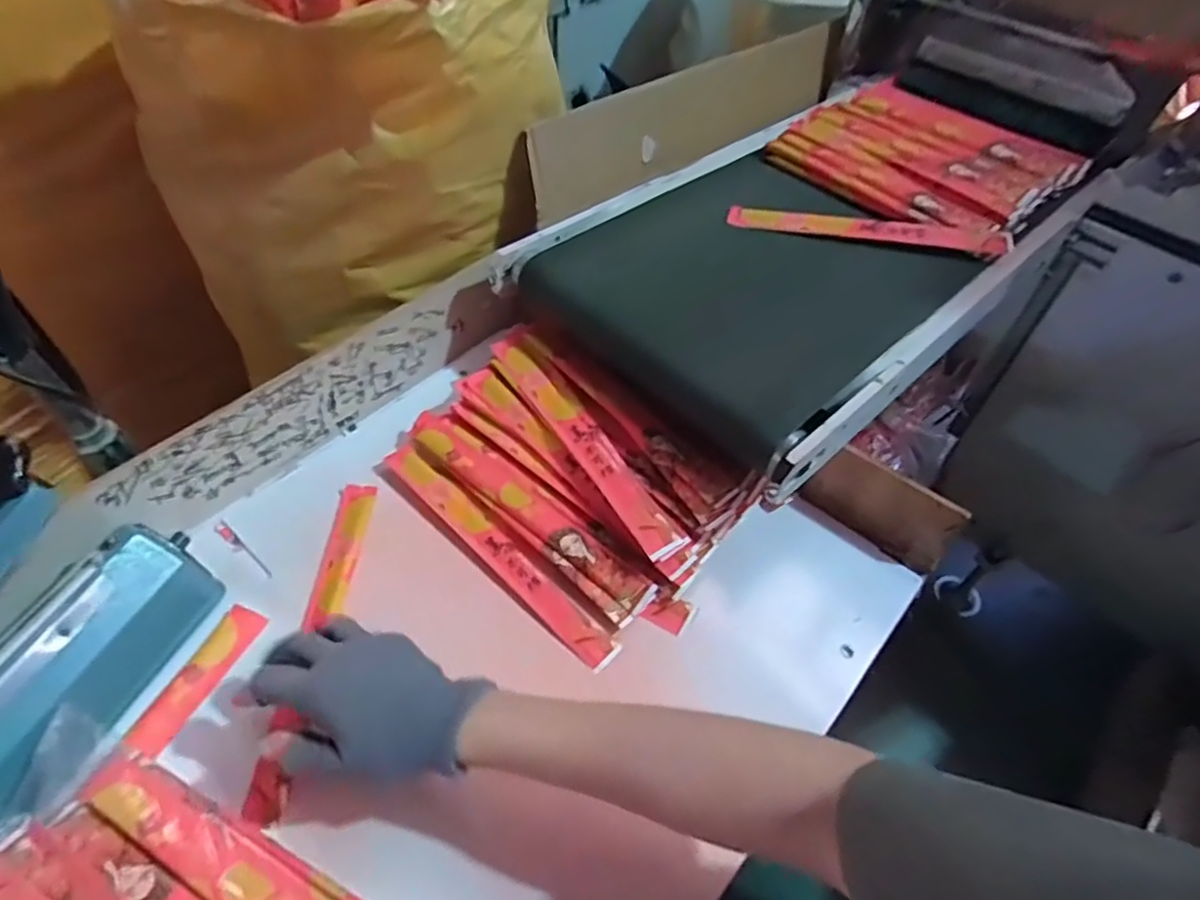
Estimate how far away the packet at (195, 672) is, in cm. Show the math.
Edges: (253, 611), (137, 752)
Physical size ≈ 13.3 cm
Size in the image = √((253 − 137)² + (752 − 611)²) = 183 px
Focal length ≈ 660 px
Depth = focal length × physical size ÷ size in the image = 660 × 13.3 ÷ 183 = 48.0 cm
